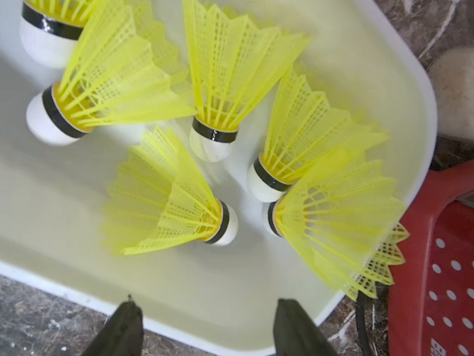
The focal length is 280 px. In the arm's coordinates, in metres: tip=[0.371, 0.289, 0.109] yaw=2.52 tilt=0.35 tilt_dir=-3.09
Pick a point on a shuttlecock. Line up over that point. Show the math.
Shuttlecock: at (170, 210)
Spot straight below the gripper: (183, 236)
Offset right in the image ≈ -0.007 m
Offset up in the image ≈ 0.013 m
Image right, in the arm's axes = (cos(yaw), sin(yaw)) = (cos(2.52), sin(2.52)) = (-0.813, 0.582)
Image up, in the arm's axes = (-sin(yaw), cos(yaw)) = (-0.582, -0.813)
Move = offset right * image right + offset up * image up = -0.007 * (-0.813, 0.582) + 0.013 * (-0.582, -0.813) = (-0.002, -0.015) m
Goal = tip + move = (0.371, 0.289) + (-0.002, -0.015) = (0.369, 0.274) m
Distance to move = sqrt((-0.002)^2 + (-0.015)^2) = 0.015 m
Lined up before the move (within 0.02 m)? 0.015 < 0.02, so yes
